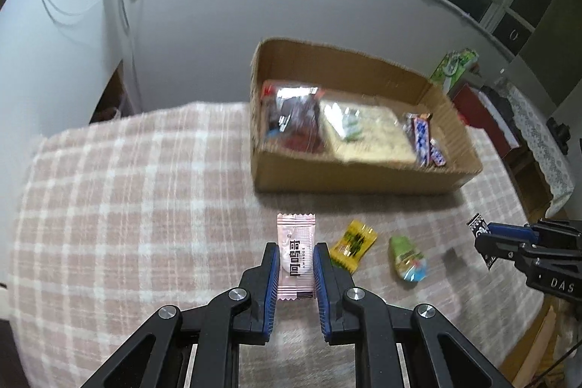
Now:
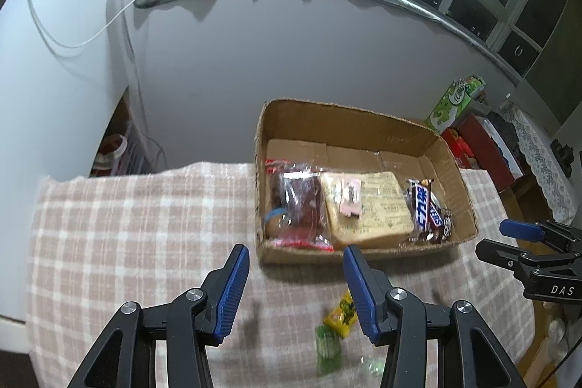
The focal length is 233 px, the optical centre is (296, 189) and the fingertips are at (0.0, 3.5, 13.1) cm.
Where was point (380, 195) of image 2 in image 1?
[379, 123]
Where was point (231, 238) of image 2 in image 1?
[224, 167]
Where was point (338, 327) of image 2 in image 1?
[344, 262]
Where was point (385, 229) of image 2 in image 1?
[386, 152]
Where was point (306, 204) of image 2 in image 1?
[304, 114]
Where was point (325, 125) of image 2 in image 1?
[320, 65]
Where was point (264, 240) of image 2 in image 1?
[259, 144]
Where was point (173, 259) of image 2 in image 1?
[161, 190]
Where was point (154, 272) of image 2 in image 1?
[140, 205]
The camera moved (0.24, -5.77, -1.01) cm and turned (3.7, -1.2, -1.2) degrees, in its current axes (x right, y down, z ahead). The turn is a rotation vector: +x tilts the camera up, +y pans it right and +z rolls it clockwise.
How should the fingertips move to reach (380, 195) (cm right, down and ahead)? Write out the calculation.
Match in image 1: (379, 123)
Lens distortion: too large to triangulate
Depth ≈ 23.4 cm
Right of the camera ≈ 8.9 cm
Down from the camera ≈ 0.6 cm
Offset = (right, down, depth) − fingertips = (8.9, 0.6, 23.4) − (0.0, 3.5, 13.1) = (8.9, -2.9, 10.3) cm
Would the fingertips close on that exact spot? no
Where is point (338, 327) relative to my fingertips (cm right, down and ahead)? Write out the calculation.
Match in image 1: (344, 262)
Lens distortion: too large to triangulate
Depth ≈ 18.5 cm
Right of the camera ≈ 3.9 cm
Down from the camera ≈ 12.7 cm
Offset = (right, down, depth) − fingertips = (3.9, 12.7, 18.5) − (0.0, 3.5, 13.1) = (3.9, 9.2, 5.4) cm
Would the fingertips close on that exact spot? no
